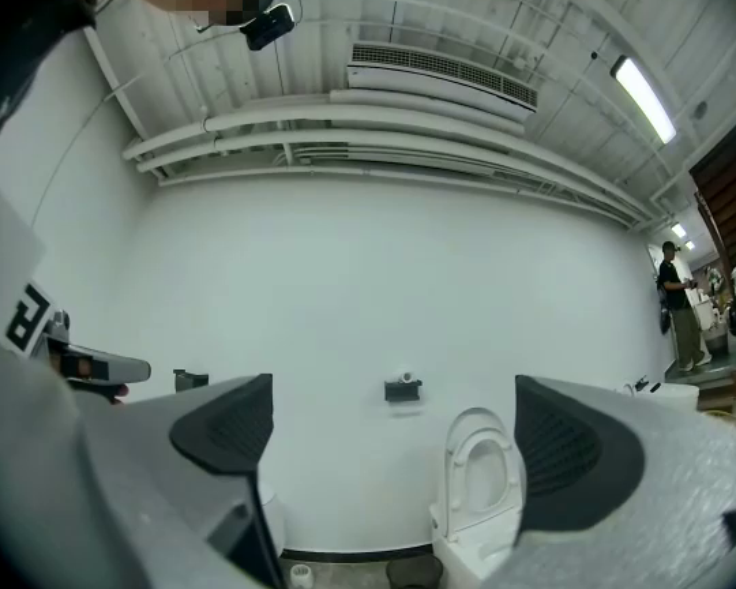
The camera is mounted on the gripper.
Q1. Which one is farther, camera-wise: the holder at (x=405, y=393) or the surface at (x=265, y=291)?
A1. The surface at (x=265, y=291)

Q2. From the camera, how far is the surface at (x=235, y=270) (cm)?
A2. 116.1 cm

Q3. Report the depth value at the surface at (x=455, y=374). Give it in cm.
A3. 101.8 cm

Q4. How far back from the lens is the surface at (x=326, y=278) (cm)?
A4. 116.8 cm

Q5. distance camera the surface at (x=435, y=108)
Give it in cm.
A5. 95.4 cm

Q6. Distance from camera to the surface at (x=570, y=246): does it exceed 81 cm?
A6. Yes

